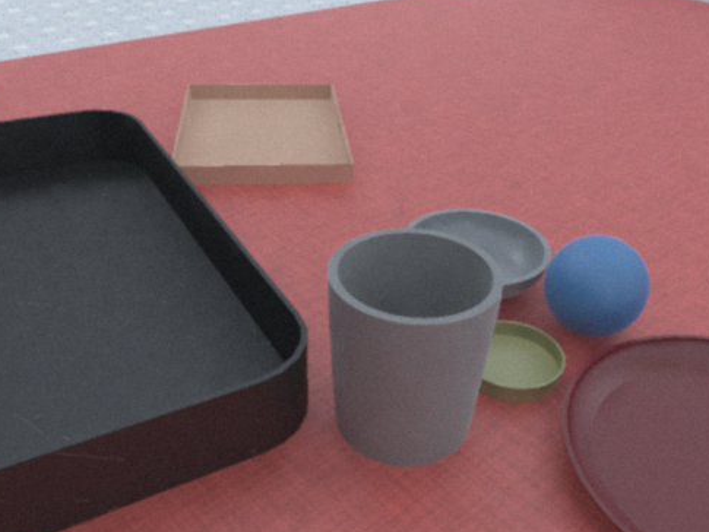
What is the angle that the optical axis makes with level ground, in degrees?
Around 32 degrees.
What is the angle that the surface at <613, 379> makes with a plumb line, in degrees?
Around 66 degrees.
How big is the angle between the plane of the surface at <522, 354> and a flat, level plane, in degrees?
Around 0 degrees.
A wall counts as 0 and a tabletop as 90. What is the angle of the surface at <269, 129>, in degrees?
Around 90 degrees.
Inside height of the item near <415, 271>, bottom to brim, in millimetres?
Around 77 mm.
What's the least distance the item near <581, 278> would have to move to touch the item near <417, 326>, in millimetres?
Around 70 mm.
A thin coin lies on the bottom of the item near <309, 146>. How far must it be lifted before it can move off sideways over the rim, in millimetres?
Around 14 mm.
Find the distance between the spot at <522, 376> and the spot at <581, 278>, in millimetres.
Around 60 mm.
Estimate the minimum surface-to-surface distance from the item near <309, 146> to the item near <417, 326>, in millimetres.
Around 221 mm.
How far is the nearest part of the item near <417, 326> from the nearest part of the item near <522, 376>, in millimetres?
Around 8 mm.
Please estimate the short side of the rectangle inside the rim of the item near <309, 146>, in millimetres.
Around 131 mm.
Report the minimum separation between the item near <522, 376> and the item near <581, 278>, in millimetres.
Around 12 mm.
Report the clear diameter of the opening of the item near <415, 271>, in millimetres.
Around 65 mm.
